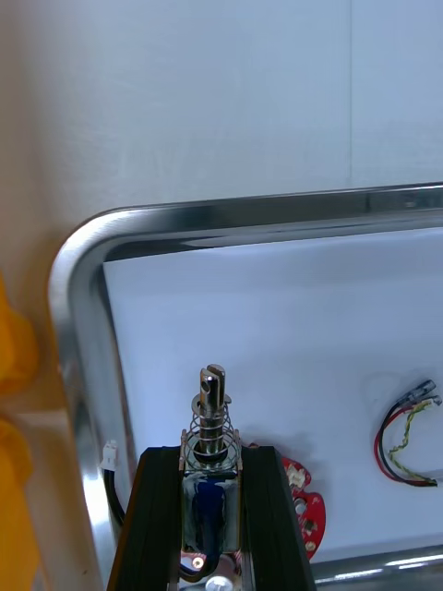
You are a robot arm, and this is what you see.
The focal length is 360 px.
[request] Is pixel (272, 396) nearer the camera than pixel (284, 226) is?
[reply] No.
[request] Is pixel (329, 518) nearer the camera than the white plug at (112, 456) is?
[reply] No.
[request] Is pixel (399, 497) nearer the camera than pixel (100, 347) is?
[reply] No.
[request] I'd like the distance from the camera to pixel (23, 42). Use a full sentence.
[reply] The camera is separated from pixel (23, 42) by 161 mm.
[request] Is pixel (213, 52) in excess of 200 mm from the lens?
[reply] No.
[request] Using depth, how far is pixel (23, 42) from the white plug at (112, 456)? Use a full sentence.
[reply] The 3D distance between pixel (23, 42) and the white plug at (112, 456) comes to 200 mm.
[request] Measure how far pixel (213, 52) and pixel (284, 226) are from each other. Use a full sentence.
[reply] The actual distance between pixel (213, 52) and pixel (284, 226) is close to 89 mm.
